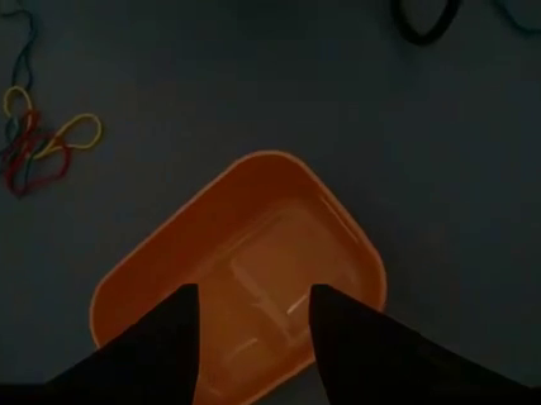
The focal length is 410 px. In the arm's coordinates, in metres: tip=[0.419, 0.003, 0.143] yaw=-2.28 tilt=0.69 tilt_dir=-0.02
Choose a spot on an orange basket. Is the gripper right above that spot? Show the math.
Orange basket: pixel (262, 238)
Spot straight below the gripper: (356, 296)
Error right in the image: about -0.055 m
Error up in the image: about 0.036 m
Image right, in the arm's axes = (cos(yaw), sin(yaw)) = (cos(-2.28), sin(-2.28)) = (-0.651, -0.759)
Image up, in the arm's axes = (-sin(yaw), cos(yaw)) = (0.759, -0.651)
Move = error right * image right + error up * image up = -0.055 * (-0.651, -0.759) + 0.036 * (0.759, -0.651) = (0.063, 0.018) m
Target = tip + move = (0.419, 0.003) + (0.063, 0.018) = (0.482, 0.021) m
Distance to move = sqrt(0.063^2 + 0.018^2) = 0.066 m
Lined up (within 0.02 m)? 0.066 >= 0.02, so no
